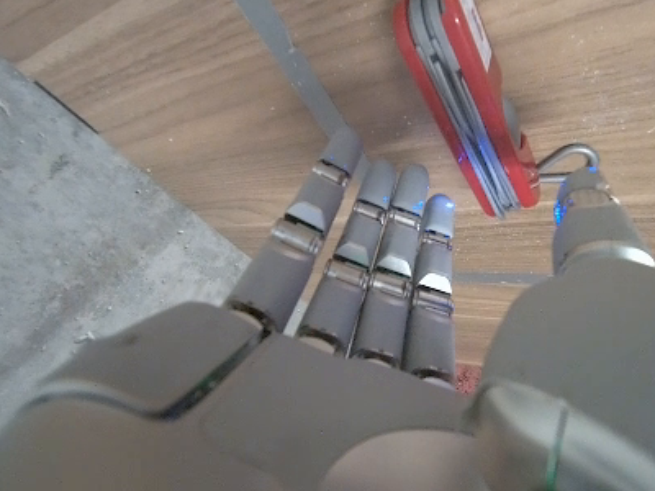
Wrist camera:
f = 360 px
the red pocket knife @ (456, 89) distance from lens (centimeters) = 15.0
viewer distance to point (485, 12) (centimeters) = 14.9
point (434, 103)/point (59, 13) farther from lens = point (59, 13)
closer: point (110, 136) or point (518, 120) = point (518, 120)
Euclidean point (518, 120)–point (136, 292) (centimeters) = 34.8
camera range to point (136, 292) (centimeters) = 37.7
range point (110, 136) to the red pocket knife @ (456, 89) (centimeters) = 30.6
